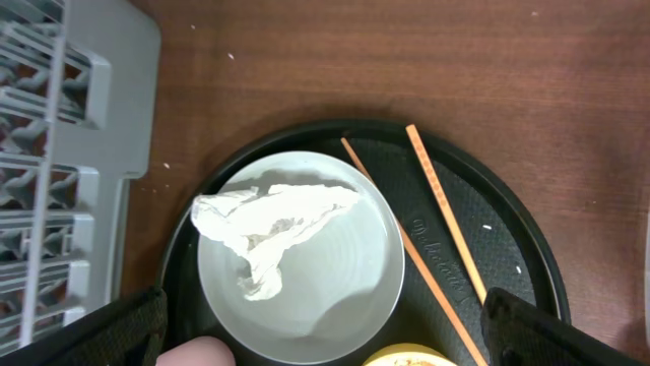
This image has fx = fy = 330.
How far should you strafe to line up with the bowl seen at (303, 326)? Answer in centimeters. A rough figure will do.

2 cm left.

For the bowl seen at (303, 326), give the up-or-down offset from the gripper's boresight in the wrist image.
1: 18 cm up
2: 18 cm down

2: 18 cm down

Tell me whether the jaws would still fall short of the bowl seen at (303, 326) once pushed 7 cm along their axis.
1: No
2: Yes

2: Yes

